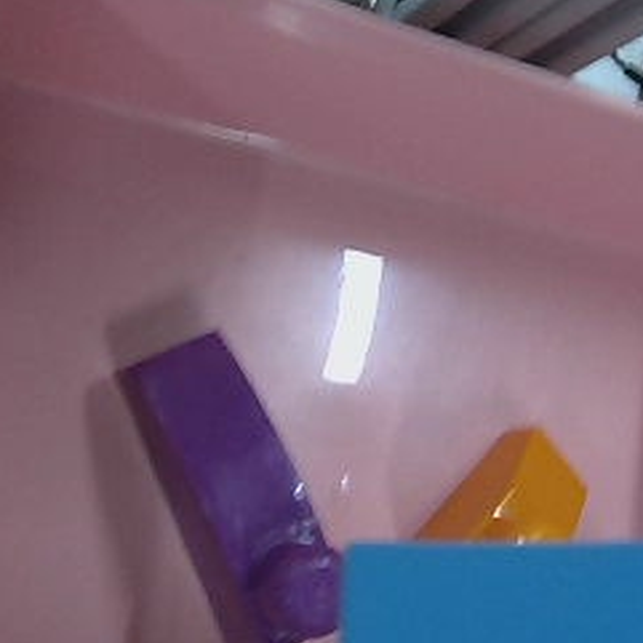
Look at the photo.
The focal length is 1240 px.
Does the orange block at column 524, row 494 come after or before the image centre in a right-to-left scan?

Before

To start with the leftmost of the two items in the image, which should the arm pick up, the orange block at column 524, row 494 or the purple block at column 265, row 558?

The purple block

